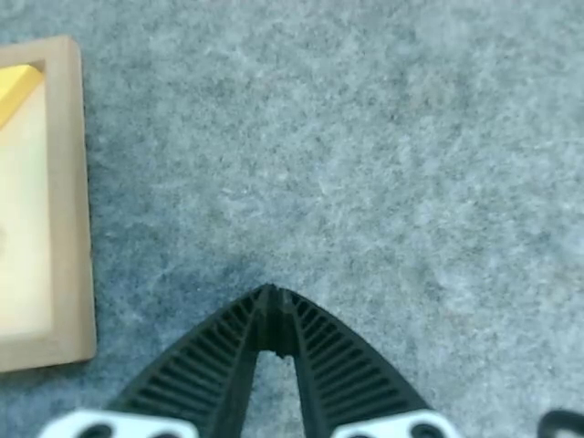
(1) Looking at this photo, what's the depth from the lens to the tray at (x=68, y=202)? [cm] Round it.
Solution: 14
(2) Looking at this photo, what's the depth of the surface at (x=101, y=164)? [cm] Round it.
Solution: 15
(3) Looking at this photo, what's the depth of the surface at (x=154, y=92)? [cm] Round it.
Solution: 16
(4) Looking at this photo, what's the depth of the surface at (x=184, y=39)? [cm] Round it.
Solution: 16
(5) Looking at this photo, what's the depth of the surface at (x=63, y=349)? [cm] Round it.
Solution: 13
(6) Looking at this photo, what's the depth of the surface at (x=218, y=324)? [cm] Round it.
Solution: 11
